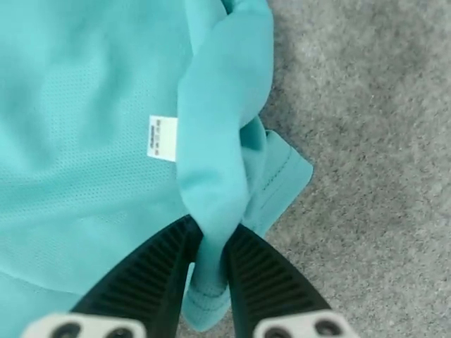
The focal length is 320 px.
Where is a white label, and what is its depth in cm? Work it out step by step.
Pixel: (163, 138)
Edges: (160, 159), (164, 116)
Apparent size = sqrt((164 - 160)**2 + (159 - 116)**2) = 43 px
Real size ~ 1.8 cm
Distance from the camera = focal length * real size / apparent size = 320 * 1.8 / 43 = 13.4 cm
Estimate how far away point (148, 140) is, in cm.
13.4
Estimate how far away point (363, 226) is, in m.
0.186
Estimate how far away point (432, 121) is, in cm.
17.5
